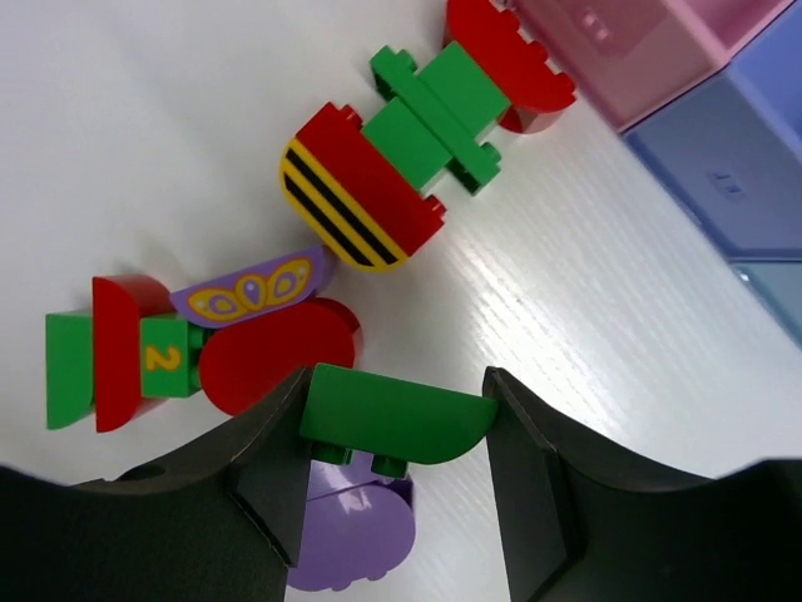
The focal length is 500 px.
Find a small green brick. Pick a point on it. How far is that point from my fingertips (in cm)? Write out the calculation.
Where the fingertips would meet: at (400, 379), depth ≈ 14.9 cm
Small green brick: at (68, 331), depth ≈ 19.2 cm
Forward = object depth − fingertip depth = 19.2 − 14.9 = 4.3 cm
Right of the fingertips ≈ -13.2 cm
Down from the fingertips ≈ -1.2 cm
Distance = √(forward² + right² + down²) = √(4.3² + (-13.2)² + (-1.2)²) = 13.9 cm
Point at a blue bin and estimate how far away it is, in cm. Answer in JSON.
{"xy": [722, 147], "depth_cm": 16.4}
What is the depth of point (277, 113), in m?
0.213
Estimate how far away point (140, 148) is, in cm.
21.6
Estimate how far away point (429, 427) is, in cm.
11.9
